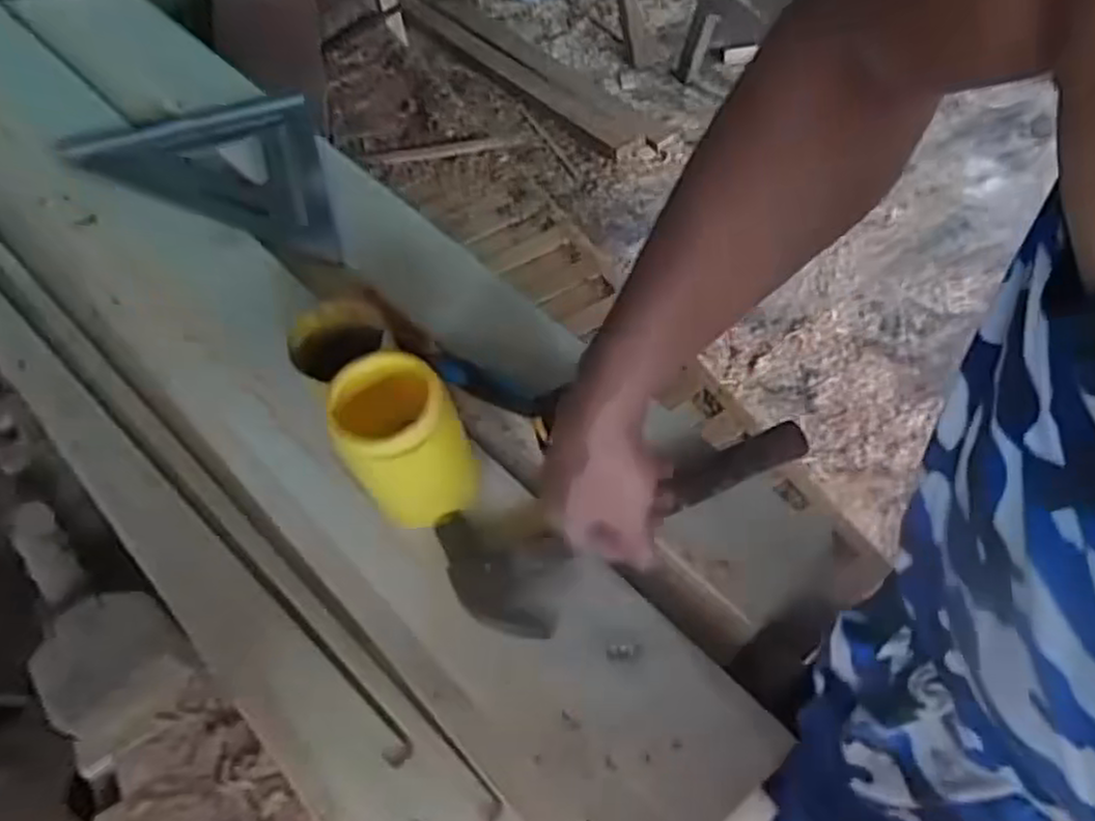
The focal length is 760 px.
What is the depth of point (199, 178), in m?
0.912
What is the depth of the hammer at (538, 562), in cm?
66.0
